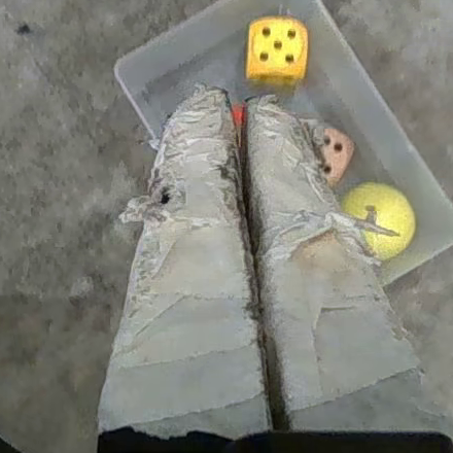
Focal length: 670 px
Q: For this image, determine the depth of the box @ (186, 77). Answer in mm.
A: approx. 629mm
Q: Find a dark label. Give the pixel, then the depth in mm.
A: I don't see any dark label in this image.
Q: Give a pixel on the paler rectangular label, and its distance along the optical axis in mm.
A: There isn't a paler rectangular label in this view.
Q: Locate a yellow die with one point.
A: (277, 50)
